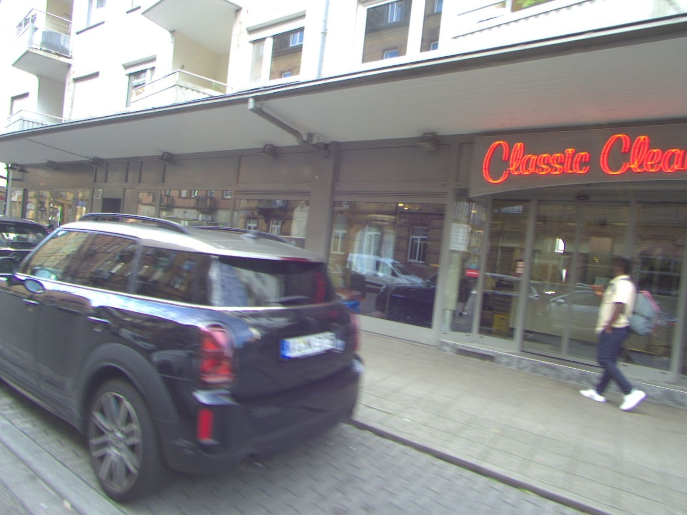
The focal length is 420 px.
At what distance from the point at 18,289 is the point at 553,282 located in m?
10.0

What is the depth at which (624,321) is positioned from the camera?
4749mm

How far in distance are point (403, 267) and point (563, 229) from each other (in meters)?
5.20

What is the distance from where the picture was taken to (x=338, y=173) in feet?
26.8

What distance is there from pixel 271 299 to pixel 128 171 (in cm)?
1174

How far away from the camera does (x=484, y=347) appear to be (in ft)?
21.7

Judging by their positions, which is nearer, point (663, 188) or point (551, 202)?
point (663, 188)

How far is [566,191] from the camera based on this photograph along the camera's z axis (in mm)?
6255

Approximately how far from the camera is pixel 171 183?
36.9 ft

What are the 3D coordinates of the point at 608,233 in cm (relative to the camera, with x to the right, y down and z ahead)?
(618, -53, 984)

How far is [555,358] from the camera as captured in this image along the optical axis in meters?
6.34

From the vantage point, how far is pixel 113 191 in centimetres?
1278

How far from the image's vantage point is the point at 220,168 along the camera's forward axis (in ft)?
33.3

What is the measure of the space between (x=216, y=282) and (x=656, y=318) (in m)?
4.77

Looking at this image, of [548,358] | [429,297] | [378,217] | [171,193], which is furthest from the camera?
[171,193]

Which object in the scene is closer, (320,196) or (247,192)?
(320,196)

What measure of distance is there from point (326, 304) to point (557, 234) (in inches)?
363

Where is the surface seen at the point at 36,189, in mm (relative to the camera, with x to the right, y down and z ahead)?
(-11402, -2423, 15950)

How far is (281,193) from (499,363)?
527cm

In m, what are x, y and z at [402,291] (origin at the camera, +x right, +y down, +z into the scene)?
(1.05, 0.59, 7.49)

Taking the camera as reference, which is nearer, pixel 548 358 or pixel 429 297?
pixel 548 358

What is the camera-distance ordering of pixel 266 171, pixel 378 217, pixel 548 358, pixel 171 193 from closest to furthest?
pixel 548 358
pixel 378 217
pixel 266 171
pixel 171 193

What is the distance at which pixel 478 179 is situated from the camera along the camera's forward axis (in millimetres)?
6533
